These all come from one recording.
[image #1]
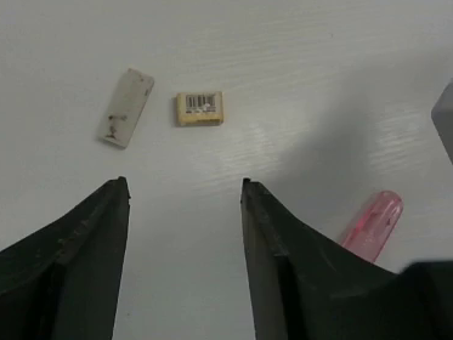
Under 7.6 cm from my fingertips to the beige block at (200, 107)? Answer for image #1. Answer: no
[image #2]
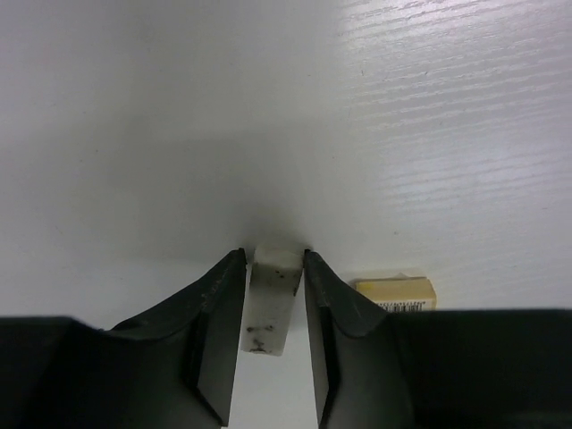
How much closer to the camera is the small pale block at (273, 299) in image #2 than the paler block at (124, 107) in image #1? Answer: 18.3 cm
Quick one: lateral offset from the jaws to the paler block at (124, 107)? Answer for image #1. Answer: left 4.8 cm
